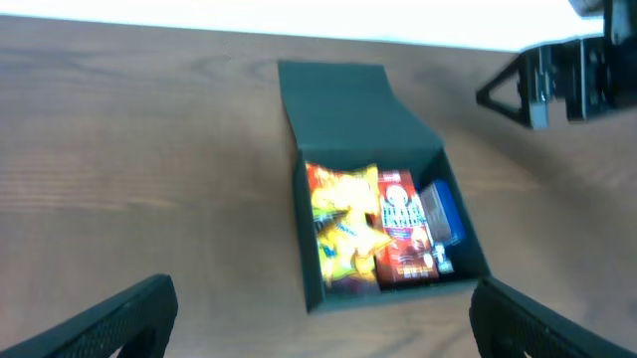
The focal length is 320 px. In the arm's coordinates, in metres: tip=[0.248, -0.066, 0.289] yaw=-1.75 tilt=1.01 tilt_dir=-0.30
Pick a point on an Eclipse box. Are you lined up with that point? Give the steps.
Eclipse box: at (356, 128)
Spot straight below the gripper: (266, 350)
Offset right in the picture ~ 0.094 m
Offset up in the picture ~ 0.269 m
Picture right, in the arm's axes = (cos(yaw), sin(yaw)) = (cos(-1.75), sin(-1.75)) = (-0.178, -0.984)
Picture up, in the arm's axes = (-sin(yaw), cos(yaw)) = (0.984, -0.178)
Move = offset right * picture right + offset up * picture up = 0.094 * (-0.178, -0.984) + 0.269 * (0.984, -0.178) = (0.248, -0.140) m
Goal = tip + move = (0.248, -0.066) + (0.248, -0.140) = (0.496, -0.206) m
Length of the move = sqrt(0.248**2 + (-0.140)**2) = 0.285 m
Lined up (within 0.02 m)? 0.285 >= 0.02, so no
